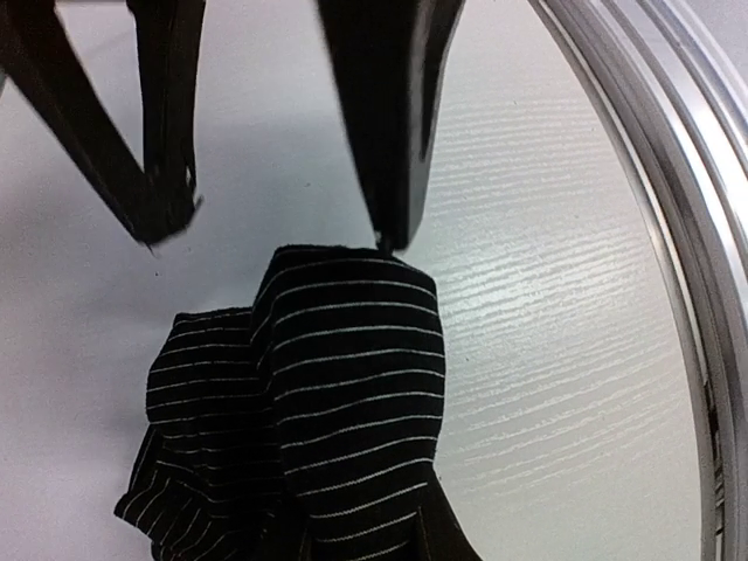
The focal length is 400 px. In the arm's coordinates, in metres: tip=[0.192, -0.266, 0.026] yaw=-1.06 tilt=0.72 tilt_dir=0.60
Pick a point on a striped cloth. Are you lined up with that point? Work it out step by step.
Striped cloth: pixel (305, 397)
Going straight down, the gripper lands at: (368, 460)
Offset right in the picture ~ -0.008 m
Offset up in the picture ~ 0.023 m
Picture right, in the arm's axes = (cos(yaw), sin(yaw)) = (cos(-1.06), sin(-1.06)) = (0.489, -0.872)
Picture up, in the arm's axes = (-sin(yaw), cos(yaw)) = (0.872, 0.489)
Move = offset right * picture right + offset up * picture up = -0.008 * (0.489, -0.872) + 0.023 * (0.872, 0.489) = (0.016, 0.018) m
New position = tip + move = (0.192, -0.266) + (0.016, 0.018) = (0.208, -0.248) m
Length of the move = sqrt(0.016**2 + 0.018**2) = 0.024 m
Lined up (within 0.02 m)? 0.024 >= 0.02, so no
